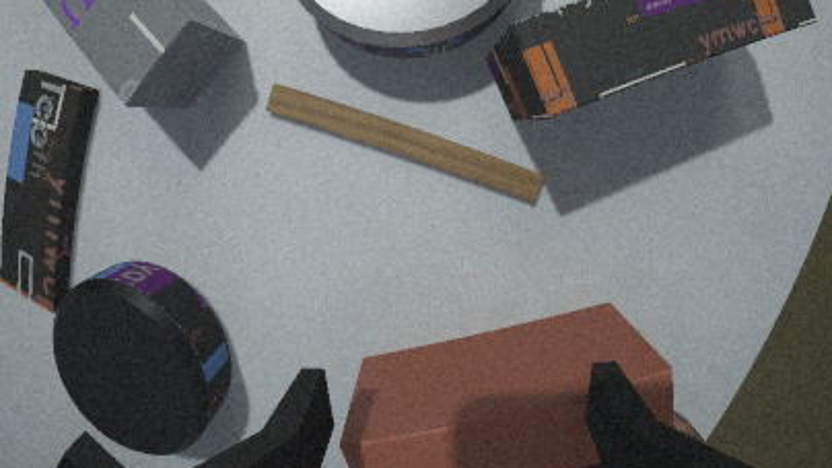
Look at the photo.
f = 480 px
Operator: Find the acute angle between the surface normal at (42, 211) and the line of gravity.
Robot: Around 0 degrees
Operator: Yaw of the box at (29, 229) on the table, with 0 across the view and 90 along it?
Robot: Around 70 degrees
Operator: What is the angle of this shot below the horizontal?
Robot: Around 77 degrees
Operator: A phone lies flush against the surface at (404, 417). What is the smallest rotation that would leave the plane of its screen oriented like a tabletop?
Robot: Around 90 degrees
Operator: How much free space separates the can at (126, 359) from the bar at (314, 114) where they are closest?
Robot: Around 8.1 cm
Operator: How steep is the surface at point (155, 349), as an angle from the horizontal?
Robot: Around 0 degrees
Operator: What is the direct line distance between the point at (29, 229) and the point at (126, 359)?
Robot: Around 8.7 cm
